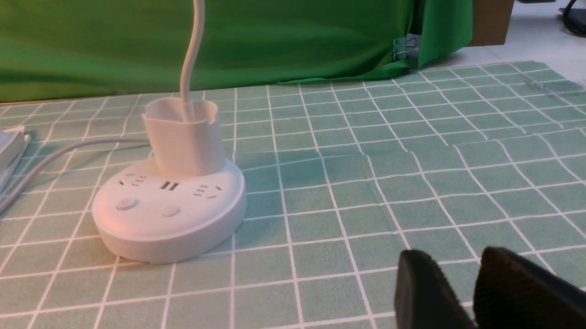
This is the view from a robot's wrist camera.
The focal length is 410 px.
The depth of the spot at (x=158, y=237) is 33 cm.
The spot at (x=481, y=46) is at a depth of 73 cm.
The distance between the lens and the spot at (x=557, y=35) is 76 cm.
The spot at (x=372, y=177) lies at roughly 43 cm from the camera.
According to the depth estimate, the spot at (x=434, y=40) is 65 cm from the camera.
